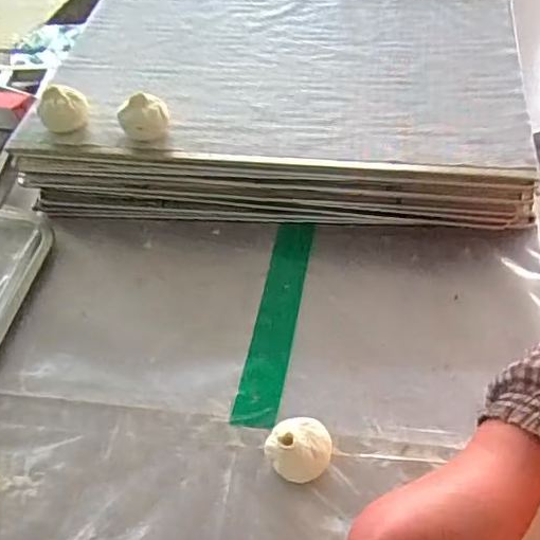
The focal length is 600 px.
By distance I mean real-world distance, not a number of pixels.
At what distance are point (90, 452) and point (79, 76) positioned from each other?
479mm

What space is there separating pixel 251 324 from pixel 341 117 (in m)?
0.275

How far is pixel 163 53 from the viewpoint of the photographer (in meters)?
0.823

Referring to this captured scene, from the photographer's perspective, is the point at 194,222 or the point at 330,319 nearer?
the point at 330,319

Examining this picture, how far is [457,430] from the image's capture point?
1.773 feet

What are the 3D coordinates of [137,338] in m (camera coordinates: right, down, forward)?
(-0.139, 0.072, 0.641)

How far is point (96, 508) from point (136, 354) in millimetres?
158

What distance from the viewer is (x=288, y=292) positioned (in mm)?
667

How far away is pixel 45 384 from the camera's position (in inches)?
24.04

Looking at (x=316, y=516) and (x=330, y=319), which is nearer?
(x=316, y=516)

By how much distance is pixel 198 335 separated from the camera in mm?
642

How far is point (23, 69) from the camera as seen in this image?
82.84 inches

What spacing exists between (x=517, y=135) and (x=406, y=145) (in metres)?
0.128

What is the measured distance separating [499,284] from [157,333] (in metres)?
0.377

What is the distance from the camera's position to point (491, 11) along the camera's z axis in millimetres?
834

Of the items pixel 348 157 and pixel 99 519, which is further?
pixel 348 157

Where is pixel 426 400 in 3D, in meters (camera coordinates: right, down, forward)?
(0.150, 0.125, 0.563)

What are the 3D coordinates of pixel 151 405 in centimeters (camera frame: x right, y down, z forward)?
(-11.4, 13.1, 58.9)

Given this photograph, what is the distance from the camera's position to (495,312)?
24.56 inches

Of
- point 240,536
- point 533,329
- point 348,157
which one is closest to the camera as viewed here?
point 240,536

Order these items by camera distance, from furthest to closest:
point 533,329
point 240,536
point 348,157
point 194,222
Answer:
point 194,222
point 348,157
point 533,329
point 240,536

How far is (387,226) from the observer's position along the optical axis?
0.714 m

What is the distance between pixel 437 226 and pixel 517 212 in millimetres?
89
